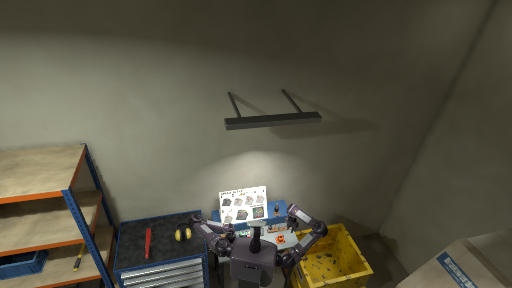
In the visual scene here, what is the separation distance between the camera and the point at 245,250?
5.853ft

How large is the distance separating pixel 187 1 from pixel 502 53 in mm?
2280

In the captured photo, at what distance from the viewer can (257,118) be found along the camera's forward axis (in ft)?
5.38

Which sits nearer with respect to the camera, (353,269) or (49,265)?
(49,265)

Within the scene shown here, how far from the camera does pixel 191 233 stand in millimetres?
2330

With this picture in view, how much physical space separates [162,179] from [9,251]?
0.99m

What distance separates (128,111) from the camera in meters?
1.83

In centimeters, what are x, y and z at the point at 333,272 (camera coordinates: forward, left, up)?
(303.5, -84.9, -140.8)

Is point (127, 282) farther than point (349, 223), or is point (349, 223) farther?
point (349, 223)

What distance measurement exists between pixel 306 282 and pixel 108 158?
198.7cm

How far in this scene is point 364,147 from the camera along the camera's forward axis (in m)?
2.63

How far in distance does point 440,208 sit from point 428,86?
120.9 centimetres

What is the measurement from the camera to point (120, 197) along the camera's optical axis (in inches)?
87.33

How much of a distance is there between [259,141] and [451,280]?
4.903 ft

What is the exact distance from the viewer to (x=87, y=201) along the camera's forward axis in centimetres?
201.3

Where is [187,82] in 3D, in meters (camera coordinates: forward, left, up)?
(1.822, 0.451, 0.405)

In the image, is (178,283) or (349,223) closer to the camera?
(178,283)

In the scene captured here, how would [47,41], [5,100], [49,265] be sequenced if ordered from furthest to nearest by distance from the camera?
[49,265], [5,100], [47,41]

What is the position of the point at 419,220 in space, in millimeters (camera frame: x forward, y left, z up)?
(2971, -1754, -821)

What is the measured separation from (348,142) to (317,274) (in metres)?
1.51

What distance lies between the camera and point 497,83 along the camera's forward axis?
2.11 m

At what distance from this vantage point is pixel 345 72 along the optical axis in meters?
2.10

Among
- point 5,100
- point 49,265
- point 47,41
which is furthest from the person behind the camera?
point 49,265
